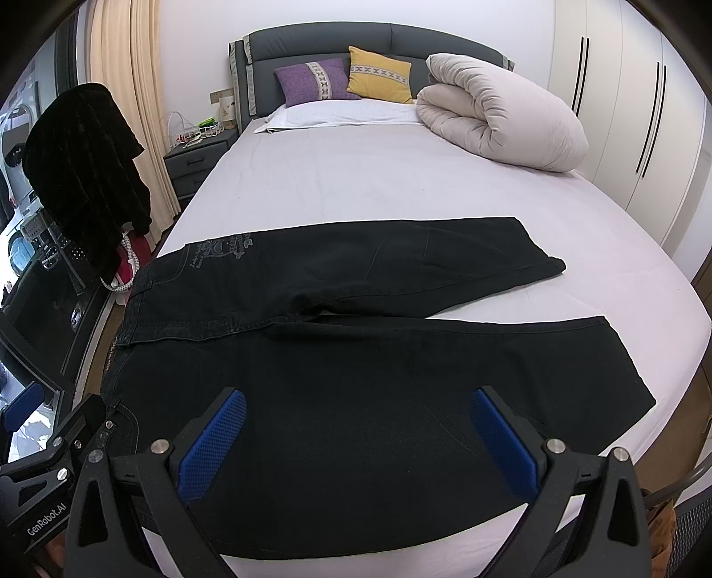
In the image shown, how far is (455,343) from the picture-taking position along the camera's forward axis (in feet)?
1.02

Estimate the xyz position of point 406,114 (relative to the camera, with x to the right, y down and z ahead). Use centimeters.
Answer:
(28.0, -108.1, 121.5)

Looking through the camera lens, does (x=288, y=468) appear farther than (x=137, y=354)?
No

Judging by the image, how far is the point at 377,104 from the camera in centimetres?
121.0

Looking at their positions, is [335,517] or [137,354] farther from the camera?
[137,354]

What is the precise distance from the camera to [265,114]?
1.39 metres

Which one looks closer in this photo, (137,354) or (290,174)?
(137,354)

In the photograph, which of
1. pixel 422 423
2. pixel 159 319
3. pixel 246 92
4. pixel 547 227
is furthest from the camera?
pixel 246 92

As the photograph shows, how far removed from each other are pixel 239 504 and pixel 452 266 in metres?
0.41

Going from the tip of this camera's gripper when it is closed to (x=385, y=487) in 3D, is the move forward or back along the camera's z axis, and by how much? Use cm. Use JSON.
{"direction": "forward", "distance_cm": 8.0}

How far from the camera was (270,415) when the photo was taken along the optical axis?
254 millimetres

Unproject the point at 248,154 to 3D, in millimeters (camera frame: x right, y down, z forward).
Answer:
(-408, -595, 862)

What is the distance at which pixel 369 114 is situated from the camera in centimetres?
118.1

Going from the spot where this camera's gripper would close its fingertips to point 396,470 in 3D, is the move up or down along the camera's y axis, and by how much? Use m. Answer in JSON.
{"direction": "down", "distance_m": 0.111}

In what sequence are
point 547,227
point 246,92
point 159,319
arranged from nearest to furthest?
point 159,319
point 547,227
point 246,92

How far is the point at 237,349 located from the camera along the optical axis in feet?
0.99

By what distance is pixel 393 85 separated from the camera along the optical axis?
1234 millimetres

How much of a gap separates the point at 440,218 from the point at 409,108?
122.4cm

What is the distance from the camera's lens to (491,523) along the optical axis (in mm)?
176

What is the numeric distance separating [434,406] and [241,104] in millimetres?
1996

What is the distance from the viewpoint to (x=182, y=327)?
31.5cm

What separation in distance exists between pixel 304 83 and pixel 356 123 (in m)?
0.43

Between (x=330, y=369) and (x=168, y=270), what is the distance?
1.055 ft

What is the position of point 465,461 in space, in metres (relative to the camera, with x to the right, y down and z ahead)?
(0.106, 0.146, 0.220)

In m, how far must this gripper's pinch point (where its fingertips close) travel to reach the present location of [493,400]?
0.06

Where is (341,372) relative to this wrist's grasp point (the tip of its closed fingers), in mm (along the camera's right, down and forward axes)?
(-16, 30, 157)

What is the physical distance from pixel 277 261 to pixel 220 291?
0.308ft
